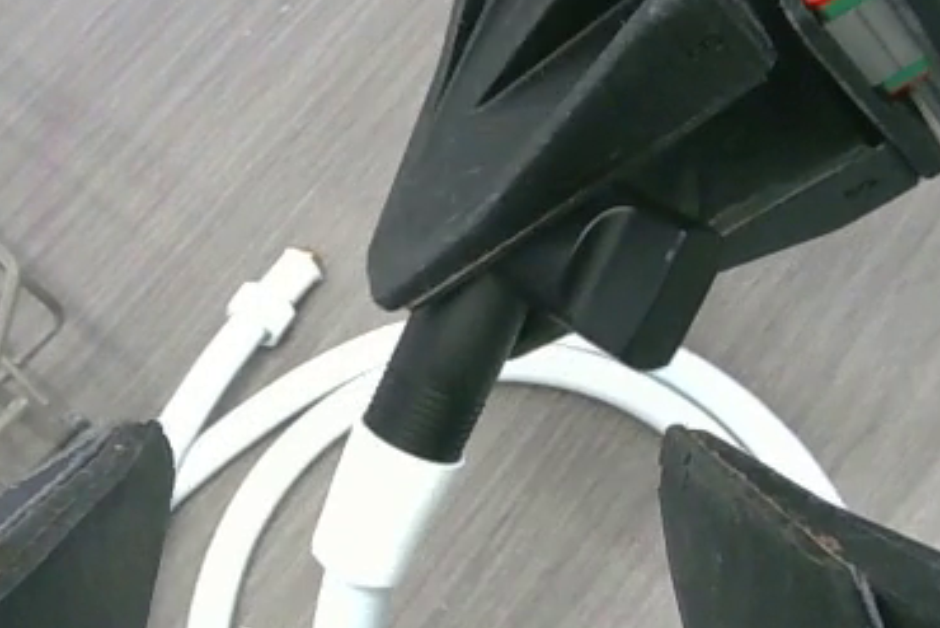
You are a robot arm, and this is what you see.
length estimate for the black fitting near 453,349: 3.5 cm
the white hose near 323,395 distance from lens: 36.3 cm
estimated depth of the black fitting near 453,349: 17.5 cm
the black fitting near 453,349 aperture needed: 1.8 cm
